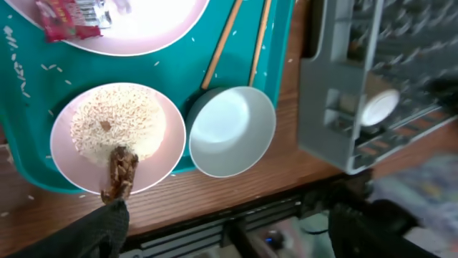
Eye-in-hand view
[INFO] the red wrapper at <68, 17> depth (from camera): 18.0 centimetres
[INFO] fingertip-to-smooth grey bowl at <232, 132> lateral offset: right 0.5 centimetres
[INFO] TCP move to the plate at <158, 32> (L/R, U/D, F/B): left 7.2 centimetres, then up 5.7 centimetres, then forward 18.4 centimetres
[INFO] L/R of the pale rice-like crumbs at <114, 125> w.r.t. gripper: left
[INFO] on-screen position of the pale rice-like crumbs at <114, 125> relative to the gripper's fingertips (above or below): above
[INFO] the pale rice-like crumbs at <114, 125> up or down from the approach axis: down
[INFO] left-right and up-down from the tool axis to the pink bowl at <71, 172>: left 15.1 centimetres, then down 6.2 centimetres
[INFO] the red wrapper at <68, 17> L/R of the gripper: left
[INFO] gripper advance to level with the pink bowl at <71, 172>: 10.9 centimetres
